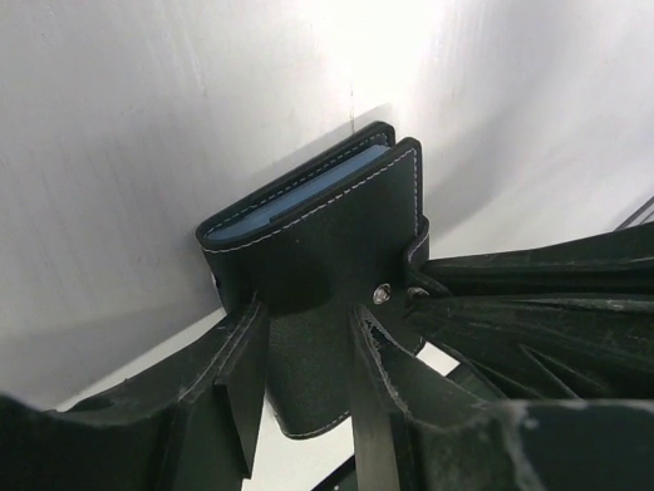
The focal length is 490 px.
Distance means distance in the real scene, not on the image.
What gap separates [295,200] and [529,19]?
131 mm

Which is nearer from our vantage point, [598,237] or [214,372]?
[214,372]

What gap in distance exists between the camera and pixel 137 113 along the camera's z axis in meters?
0.110

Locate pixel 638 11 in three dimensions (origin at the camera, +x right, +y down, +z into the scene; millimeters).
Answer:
(164, -123, 259)

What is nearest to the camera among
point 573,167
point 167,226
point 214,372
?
point 214,372

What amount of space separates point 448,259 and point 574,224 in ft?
0.723

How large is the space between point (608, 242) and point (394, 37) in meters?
0.089

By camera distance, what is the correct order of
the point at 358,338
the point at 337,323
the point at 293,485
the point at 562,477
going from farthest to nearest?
the point at 293,485 → the point at 337,323 → the point at 358,338 → the point at 562,477

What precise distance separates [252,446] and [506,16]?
174 millimetres

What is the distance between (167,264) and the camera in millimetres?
134

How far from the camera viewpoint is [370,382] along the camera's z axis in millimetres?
86

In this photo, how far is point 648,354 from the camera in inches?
4.68

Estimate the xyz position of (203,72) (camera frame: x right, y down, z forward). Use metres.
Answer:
(-0.030, -0.041, 0.116)

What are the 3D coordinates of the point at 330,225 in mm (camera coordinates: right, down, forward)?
(1, -6, 145)

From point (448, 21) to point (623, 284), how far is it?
0.100 meters

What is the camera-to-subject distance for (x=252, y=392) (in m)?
0.121

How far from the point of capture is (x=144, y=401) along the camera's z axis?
7.2 centimetres

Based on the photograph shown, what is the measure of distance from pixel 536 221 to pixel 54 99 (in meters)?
0.269

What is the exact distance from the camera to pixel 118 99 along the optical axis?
0.106m

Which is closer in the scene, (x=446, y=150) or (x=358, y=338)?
(x=358, y=338)

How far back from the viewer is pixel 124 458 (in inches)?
1.88

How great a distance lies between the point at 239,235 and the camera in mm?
133

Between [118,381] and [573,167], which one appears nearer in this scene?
[118,381]
